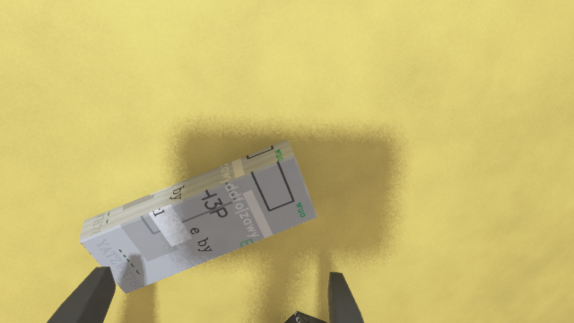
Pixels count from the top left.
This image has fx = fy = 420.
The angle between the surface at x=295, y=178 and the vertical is 89 deg.
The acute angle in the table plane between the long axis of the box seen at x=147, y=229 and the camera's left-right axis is 18 deg.
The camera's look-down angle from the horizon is 55 deg.
